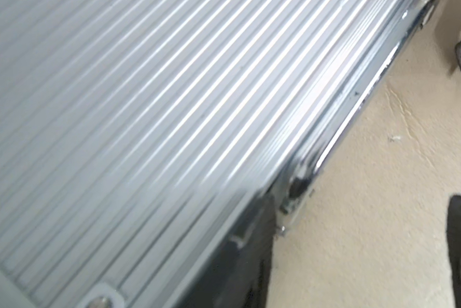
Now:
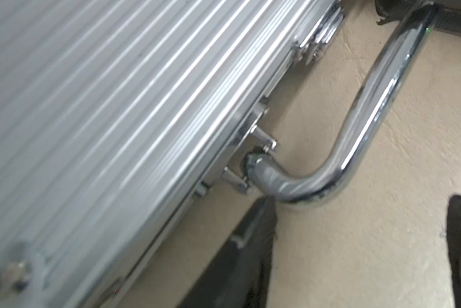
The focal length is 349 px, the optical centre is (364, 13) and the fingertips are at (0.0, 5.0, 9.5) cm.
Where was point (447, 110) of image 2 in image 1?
out of view
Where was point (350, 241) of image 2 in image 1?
[380, 244]
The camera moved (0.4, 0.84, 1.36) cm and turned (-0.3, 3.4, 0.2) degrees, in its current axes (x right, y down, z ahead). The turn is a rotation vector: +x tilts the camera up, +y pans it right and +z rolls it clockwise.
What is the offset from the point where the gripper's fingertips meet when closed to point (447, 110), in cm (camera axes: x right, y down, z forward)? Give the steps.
Same point in image 1: out of view, so can't triangulate
Depth ≈ 16.3 cm
Right of the camera ≈ 3.9 cm
Down from the camera ≈ 4.2 cm
From the fingertips = (right, down, depth) − fingertips = (3.9, 4.2, 16.3) − (0.0, 5.0, 9.5) = (3.9, -0.8, 6.8) cm
Would closing now pinch that exact spot? no
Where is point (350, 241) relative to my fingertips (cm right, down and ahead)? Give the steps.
Same point in image 1: (380, 244)
Lens distortion: small
Corrected for the turn = (380, 244) rotated by (0.3, -3.4, -0.2) degrees = (360, 241)
Shift in x = 360 − 350 = 10 px
Pixels from centre = 360 − 364 = -4 px
Depth = (focal length × move right − pixels from centre × move ahead) ÷ shift = (349 × 0.4 − (-4) × 1.36) ÷ 10 = (139.6 − (-5.44)) ÷ 10 = 145.04 ÷ 10 = 14.5 cm
Right of the camera ≈ -0.6 cm
Down from the camera ≈ 8.9 cm
From the fingertips = (right, down, depth) − fingertips = (-0.6, 8.9, 14.5) − (0.0, 5.0, 9.5) = (-0.6, 3.9, 5.0) cm
Would closing now pinch that exact spot? no
